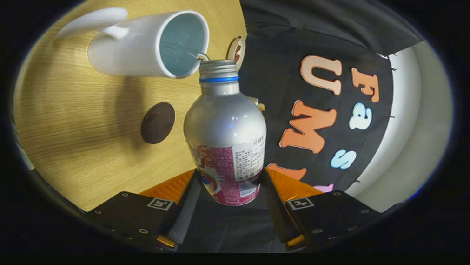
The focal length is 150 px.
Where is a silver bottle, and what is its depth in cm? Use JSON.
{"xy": [226, 129], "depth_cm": 9.8}
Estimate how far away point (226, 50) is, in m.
0.580
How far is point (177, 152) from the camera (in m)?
0.371
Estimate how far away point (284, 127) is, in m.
0.827
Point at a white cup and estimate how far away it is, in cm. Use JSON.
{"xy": [144, 45], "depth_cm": 8.6}
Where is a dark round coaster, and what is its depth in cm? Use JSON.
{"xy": [157, 123], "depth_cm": 26.9}
